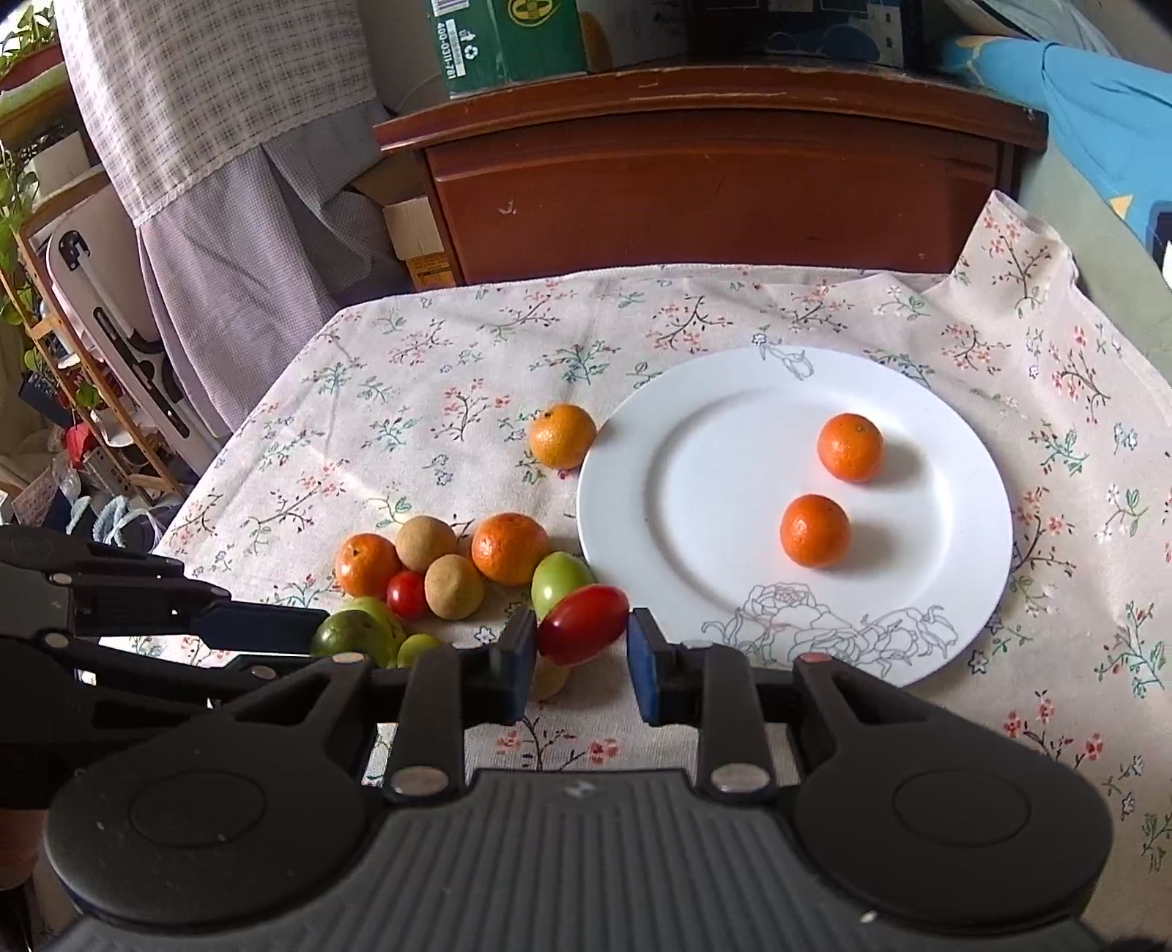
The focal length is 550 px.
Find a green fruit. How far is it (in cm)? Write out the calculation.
Pixel: (563, 573)
Endpoints: (531, 596), (581, 560)
Size in pixels = sqrt((581 - 531)^2 + (596 - 560)^2) = 62 px
Real size ≈ 2.4 cm
Distance = focal length * real size / size in pixels = 550 * 2.4 / 62 = 21.3 cm
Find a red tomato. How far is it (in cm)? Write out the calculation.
Pixel: (587, 619)
Endpoints: (564, 598), (601, 650)
Size in pixels = sqrt((601 - 564)^2 + (650 - 598)^2) = 64 px
Real size ≈ 1.7 cm
Distance = focal length * real size / size in pixels = 550 * 1.7 / 64 = 14.6 cm
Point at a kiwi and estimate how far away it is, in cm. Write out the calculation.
Pixel: (421, 540)
Endpoints: (399, 558), (448, 525)
Size in pixels = sqrt((448 - 399)^2 + (558 - 525)^2) = 59 px
Real size ≈ 2.7 cm
Distance = focal length * real size / size in pixels = 550 * 2.7 / 59 = 25.2 cm
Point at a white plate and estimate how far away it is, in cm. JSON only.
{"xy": [694, 471], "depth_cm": 25.6}
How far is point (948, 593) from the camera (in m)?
0.179
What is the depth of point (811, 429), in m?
0.259
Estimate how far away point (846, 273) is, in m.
0.343
